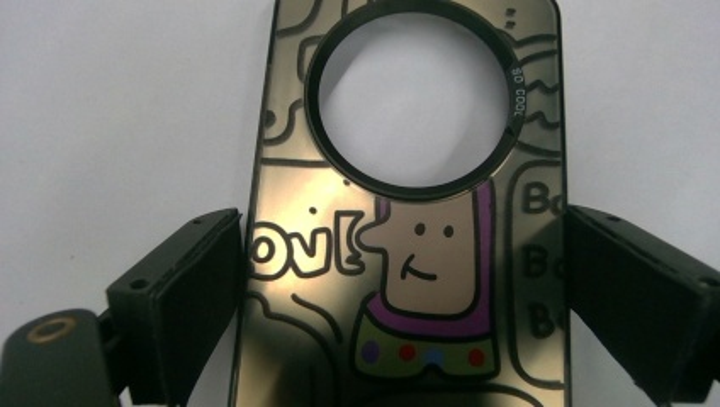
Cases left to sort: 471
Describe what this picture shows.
Two black gripper fingers are on either side of a shiny, gold-toned phone case with a large round opening and a cartoon face in a purple hood, against a plain whitish surface.

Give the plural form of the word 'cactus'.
Cacti (or cactuses)

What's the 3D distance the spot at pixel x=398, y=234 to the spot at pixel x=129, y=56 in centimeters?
9.7

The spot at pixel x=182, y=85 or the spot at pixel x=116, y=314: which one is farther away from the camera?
spot at pixel x=182, y=85

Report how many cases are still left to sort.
471 cases

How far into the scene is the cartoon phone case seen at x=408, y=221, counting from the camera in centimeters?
9.1

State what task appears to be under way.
The gripper seems to be picking up or placing a decorated phone case on a pale surface.

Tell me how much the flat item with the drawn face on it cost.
The photo gives no sign of its price, so I can't tell.

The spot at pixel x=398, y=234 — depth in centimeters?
9.0

